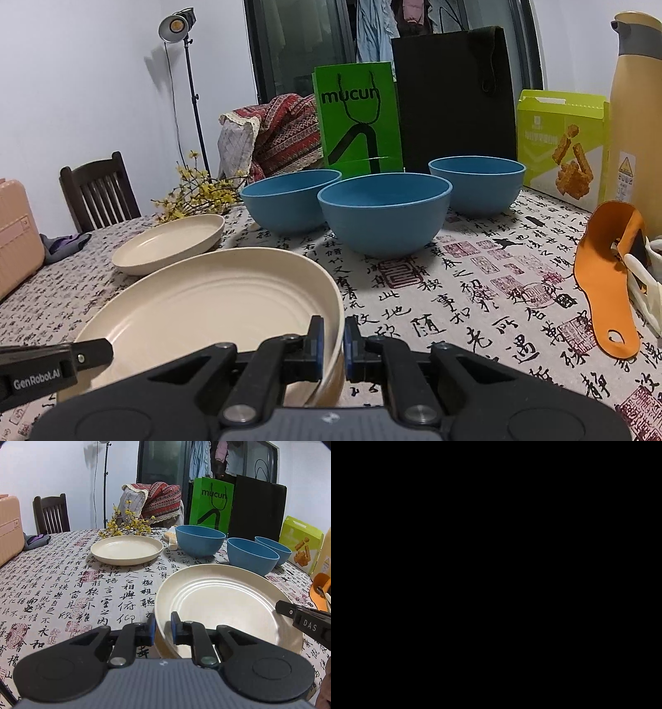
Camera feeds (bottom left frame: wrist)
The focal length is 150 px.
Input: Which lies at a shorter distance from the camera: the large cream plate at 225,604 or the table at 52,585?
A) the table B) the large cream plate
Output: B
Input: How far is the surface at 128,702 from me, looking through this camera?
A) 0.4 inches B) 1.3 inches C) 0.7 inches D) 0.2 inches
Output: B
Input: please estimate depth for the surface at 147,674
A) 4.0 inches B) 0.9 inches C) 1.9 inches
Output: C
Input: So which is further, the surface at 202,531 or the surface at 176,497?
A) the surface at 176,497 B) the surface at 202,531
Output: A
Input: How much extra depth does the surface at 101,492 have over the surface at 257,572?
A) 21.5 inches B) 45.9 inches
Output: B
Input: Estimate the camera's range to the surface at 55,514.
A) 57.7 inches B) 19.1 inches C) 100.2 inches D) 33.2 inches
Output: D
